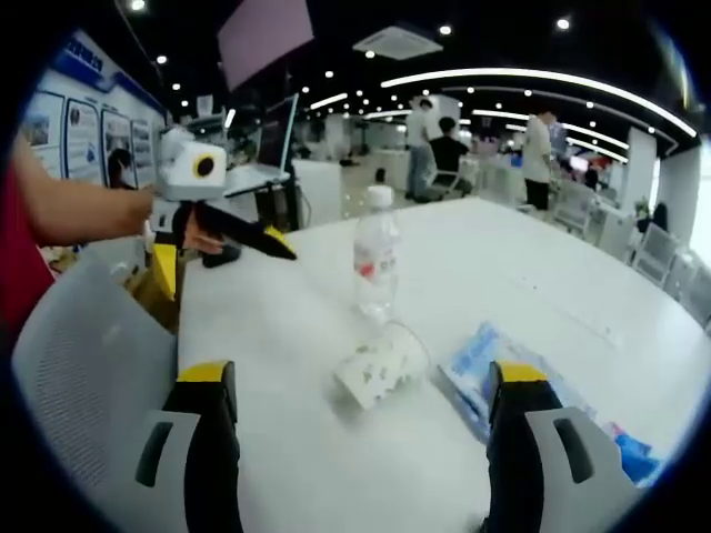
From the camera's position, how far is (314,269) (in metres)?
0.45

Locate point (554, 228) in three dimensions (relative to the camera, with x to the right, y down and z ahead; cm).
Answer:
(80.2, -13.9, 72.2)

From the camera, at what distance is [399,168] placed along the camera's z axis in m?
4.13

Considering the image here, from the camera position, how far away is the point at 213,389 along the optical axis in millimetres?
70

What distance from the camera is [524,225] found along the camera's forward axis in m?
0.70

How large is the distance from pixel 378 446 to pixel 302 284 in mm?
295

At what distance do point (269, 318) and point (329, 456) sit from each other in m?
0.22

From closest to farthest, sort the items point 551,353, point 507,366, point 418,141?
point 507,366
point 551,353
point 418,141

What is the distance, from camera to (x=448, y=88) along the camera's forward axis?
4008 mm

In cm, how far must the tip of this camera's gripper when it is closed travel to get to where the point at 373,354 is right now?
8.3

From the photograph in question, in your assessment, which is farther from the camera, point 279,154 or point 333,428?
point 279,154

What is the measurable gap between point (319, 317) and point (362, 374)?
0.16 meters

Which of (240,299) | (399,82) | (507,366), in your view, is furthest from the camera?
(399,82)

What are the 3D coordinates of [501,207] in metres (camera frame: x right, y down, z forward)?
(0.638, -0.248, 0.911)

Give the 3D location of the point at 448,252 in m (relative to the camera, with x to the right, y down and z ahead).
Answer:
(0.200, -0.021, 0.512)

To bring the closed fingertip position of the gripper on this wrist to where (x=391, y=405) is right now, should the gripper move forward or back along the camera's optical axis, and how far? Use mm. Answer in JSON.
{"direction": "forward", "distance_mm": 83}

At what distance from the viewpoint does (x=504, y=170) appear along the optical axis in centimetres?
269.6

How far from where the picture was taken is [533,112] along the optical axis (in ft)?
10.70

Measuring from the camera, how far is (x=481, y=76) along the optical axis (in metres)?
3.17

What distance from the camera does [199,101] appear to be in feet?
8.86

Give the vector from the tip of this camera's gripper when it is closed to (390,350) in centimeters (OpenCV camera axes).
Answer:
(1.6, 2.6, 7.8)

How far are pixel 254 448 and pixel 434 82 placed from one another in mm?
5862

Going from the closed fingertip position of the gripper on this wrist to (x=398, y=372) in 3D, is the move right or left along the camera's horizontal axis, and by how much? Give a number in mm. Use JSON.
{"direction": "right", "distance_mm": 23}

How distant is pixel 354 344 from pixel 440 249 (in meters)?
0.34

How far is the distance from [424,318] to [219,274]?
0.40 metres

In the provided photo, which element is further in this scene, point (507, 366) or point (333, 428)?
point (333, 428)
